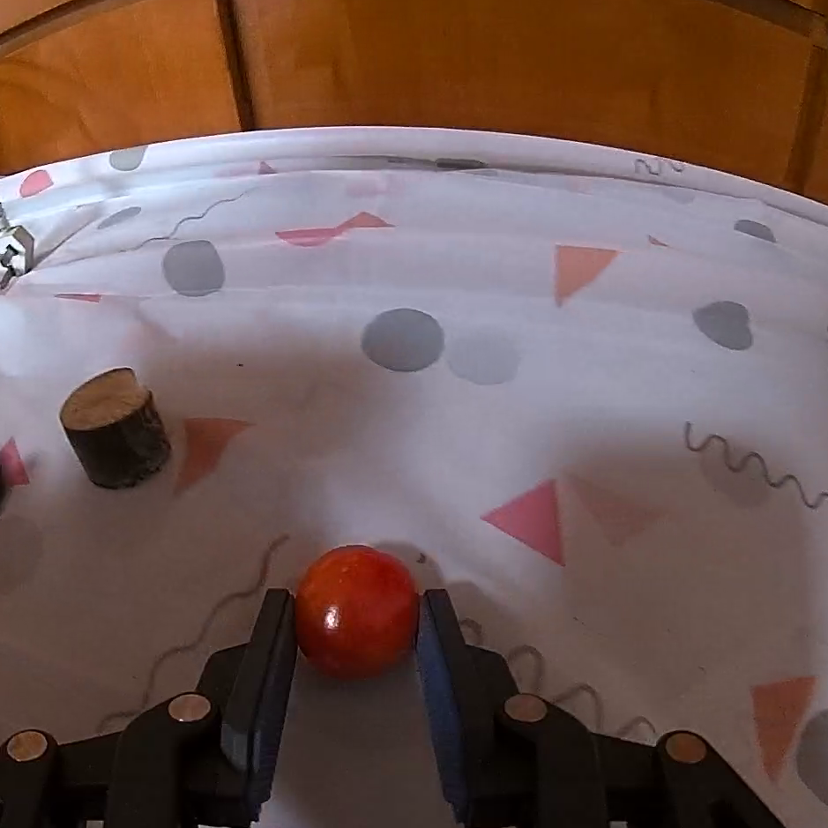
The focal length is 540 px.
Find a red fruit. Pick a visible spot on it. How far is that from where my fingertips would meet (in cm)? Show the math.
Where the fingertips would meet: at (359, 608), depth ≈ 12.9 cm
Red fruit: at (359, 611), depth ≈ 11.1 cm
Ahead = object depth − fingertip depth = 11.1 − 12.9 = -1.8 cm
Right of the fingertips ≈ 0.0 cm
Down from the fingertips ≈ -0.5 cm
Distance = √(ahead² + right² + down²) = √((-1.8)² + 0.0² + (-0.5)²) = 1.9 cm
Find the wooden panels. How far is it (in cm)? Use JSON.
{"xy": [456, 20], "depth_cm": 24.0}
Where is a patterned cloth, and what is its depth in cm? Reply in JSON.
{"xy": [632, 391], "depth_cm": 17.4}
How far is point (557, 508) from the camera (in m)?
0.149
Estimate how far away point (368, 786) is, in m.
0.103
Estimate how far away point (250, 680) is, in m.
0.086
